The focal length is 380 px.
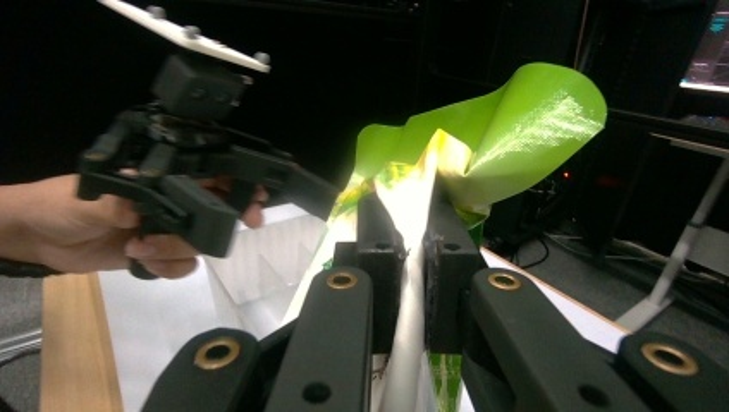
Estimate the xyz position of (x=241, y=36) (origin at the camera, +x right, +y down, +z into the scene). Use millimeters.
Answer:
(-352, -487, 1072)

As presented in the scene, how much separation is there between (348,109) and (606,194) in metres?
1.389

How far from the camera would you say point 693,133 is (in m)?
0.883

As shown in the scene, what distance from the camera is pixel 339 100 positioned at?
4.411 ft

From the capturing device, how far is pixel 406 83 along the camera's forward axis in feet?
5.018

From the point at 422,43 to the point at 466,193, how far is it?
58.82 inches

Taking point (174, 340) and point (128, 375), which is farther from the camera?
point (174, 340)

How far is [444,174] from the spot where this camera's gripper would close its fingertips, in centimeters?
2.5

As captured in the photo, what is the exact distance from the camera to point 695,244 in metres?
1.393

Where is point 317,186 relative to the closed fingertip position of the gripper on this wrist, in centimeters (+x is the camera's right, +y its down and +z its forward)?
(-4.0, -2.0, 14.1)

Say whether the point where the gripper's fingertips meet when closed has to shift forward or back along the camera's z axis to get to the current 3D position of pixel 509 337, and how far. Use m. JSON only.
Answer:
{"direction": "back", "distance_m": 0.056}

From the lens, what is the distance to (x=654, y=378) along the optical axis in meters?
0.050

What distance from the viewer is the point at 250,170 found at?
0.799ft

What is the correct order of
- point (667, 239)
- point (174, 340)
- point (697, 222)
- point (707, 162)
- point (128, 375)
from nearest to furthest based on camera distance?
point (128, 375) < point (174, 340) < point (697, 222) < point (707, 162) < point (667, 239)

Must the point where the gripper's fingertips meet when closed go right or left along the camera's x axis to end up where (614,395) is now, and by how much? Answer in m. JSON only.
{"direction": "right", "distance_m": 0.022}

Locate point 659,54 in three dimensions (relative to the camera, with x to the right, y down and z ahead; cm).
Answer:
(116.7, -59.9, 146.4)

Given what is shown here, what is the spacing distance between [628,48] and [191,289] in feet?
6.561

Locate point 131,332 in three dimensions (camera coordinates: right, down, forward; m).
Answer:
(-0.242, 0.133, 0.387)

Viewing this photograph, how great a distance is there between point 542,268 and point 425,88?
99.5 cm

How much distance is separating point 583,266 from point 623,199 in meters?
0.422

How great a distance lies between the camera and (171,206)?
0.164m

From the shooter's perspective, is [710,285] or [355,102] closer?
[355,102]

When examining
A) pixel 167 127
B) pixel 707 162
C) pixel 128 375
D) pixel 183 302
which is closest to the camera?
pixel 167 127

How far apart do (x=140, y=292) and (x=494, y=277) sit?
47.8 cm

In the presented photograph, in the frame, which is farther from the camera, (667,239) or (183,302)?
(667,239)

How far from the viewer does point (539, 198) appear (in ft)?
6.044

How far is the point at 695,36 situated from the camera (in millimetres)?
1290
